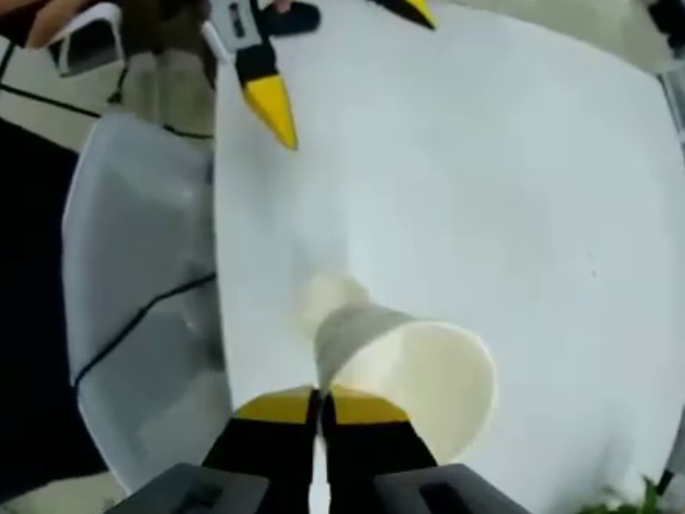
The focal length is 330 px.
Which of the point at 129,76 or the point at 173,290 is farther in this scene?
the point at 129,76

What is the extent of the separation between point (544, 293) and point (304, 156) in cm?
40.6

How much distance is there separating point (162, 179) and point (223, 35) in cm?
23.2

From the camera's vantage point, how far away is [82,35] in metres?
0.597

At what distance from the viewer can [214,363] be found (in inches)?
16.17

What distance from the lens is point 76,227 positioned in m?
0.233

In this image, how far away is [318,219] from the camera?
40.4 cm

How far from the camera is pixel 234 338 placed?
38.5 centimetres

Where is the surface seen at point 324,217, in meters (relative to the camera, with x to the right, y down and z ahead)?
(-0.022, -0.048, 0.405)

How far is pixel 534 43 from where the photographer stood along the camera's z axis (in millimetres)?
473

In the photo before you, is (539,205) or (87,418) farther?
(539,205)

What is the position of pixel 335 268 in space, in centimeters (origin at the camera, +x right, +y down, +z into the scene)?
(-0.8, 1.3, 40.4)

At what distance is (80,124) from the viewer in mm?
1007

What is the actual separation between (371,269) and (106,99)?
135.6 cm

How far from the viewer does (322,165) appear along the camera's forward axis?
1.339 ft

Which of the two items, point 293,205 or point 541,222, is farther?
point 541,222

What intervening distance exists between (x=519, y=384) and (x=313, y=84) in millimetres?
532
